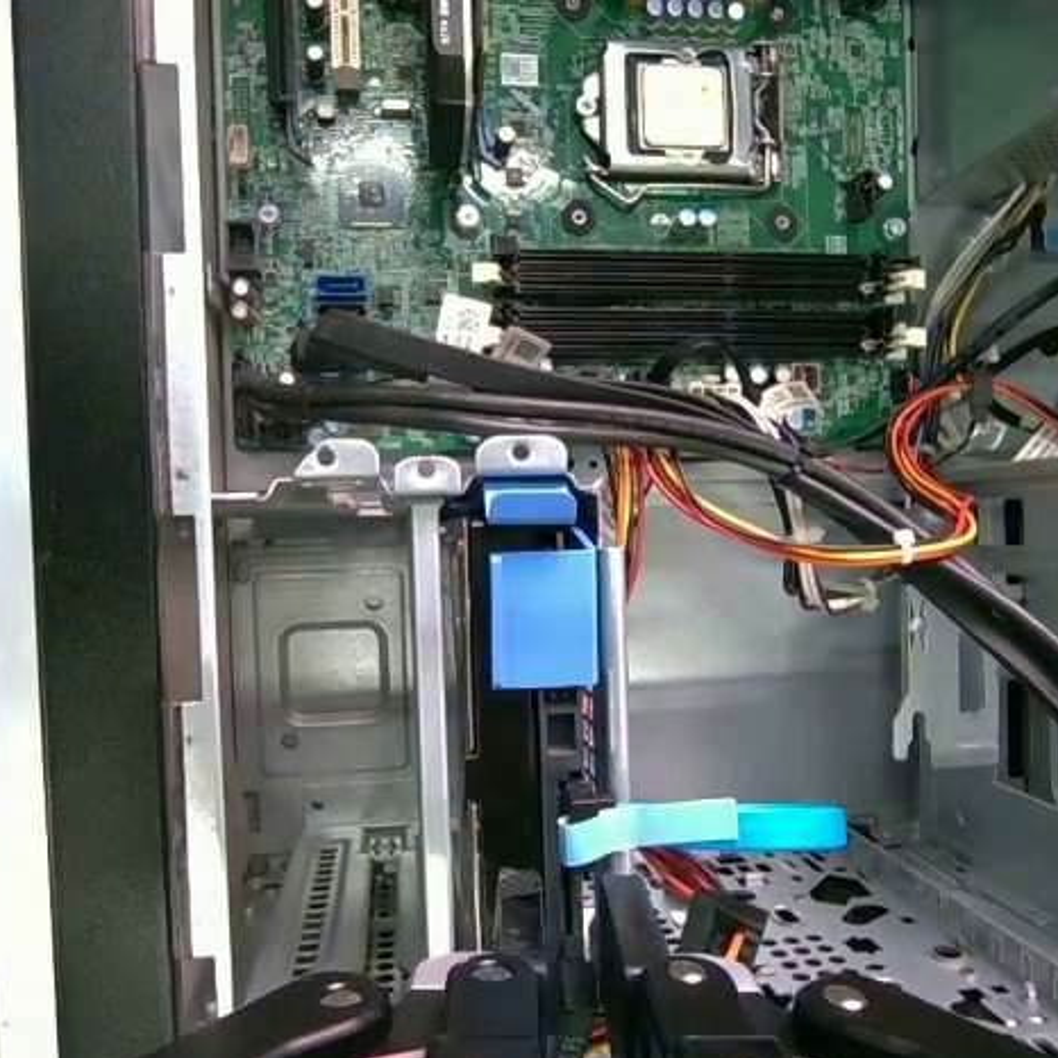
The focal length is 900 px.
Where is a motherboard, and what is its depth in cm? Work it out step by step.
Pixel: (582, 187)
Opposite edges: (223, 221), (907, 221)
Size in the image = 907 - 223 = 684 px
Actual size ≈ 24.4 cm
Distance = focal length · actual size / size in the image = 900 · 24.4 / 684 = 32.1 cm
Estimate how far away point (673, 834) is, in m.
0.17
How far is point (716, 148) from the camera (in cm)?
31.8
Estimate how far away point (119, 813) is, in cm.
14.7
